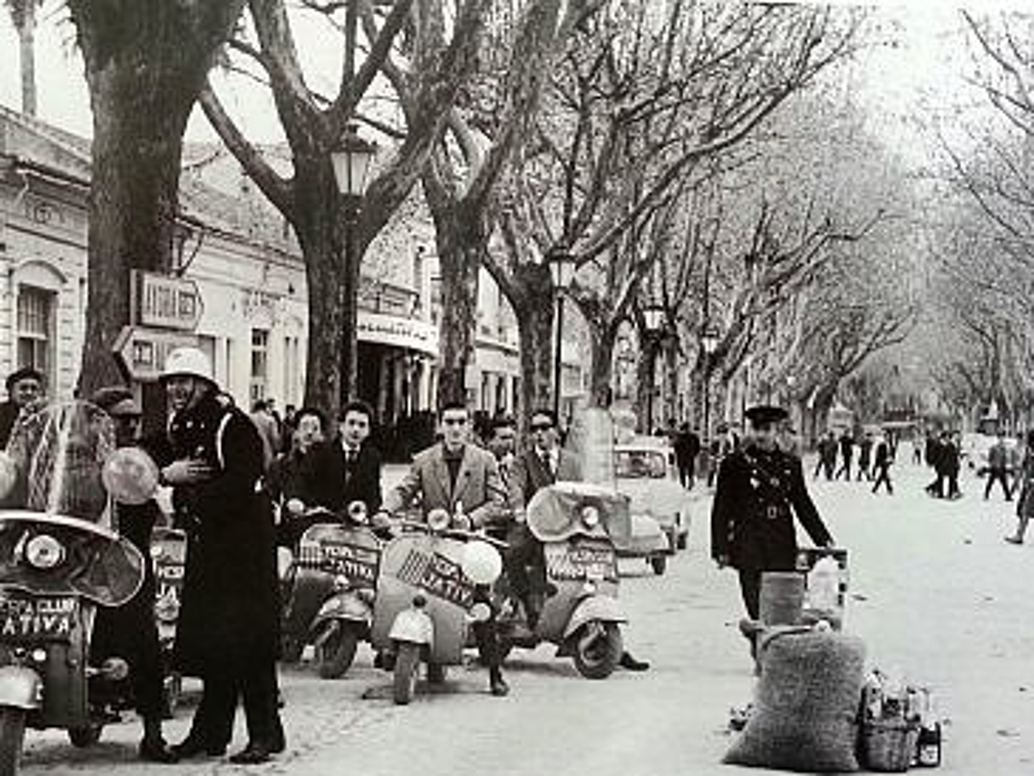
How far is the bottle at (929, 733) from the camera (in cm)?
466.8
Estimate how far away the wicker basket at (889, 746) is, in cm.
459.4
